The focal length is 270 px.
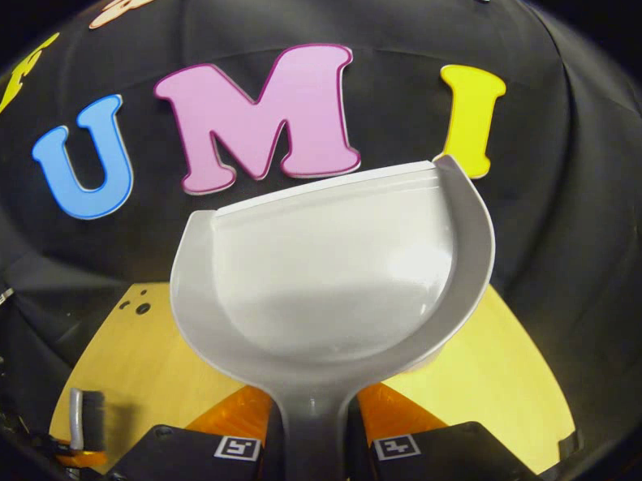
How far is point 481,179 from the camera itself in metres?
0.439

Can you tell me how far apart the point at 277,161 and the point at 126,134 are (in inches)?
11.46

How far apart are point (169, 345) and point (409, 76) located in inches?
33.08

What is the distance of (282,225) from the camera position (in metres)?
0.198

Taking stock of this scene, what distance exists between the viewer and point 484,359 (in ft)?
1.410

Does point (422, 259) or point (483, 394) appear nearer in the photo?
point (422, 259)

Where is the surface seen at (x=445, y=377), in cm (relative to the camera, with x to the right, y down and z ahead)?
(25.6, 30.6, 41.1)

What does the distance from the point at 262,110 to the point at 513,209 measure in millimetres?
563

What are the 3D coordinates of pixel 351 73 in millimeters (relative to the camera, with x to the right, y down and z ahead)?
(48, -288, 316)

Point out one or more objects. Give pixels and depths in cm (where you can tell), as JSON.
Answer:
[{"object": "dustpan", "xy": [325, 284], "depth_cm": 17.2}, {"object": "broom", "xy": [76, 418]}]

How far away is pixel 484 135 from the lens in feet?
1.230

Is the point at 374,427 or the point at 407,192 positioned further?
the point at 407,192

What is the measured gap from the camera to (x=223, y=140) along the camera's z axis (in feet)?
1.189

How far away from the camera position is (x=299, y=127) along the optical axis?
0.367 m

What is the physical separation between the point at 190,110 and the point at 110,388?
0.726 metres

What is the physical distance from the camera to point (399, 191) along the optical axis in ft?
0.603

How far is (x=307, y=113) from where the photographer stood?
35.3 cm

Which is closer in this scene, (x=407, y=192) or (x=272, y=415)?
(x=272, y=415)
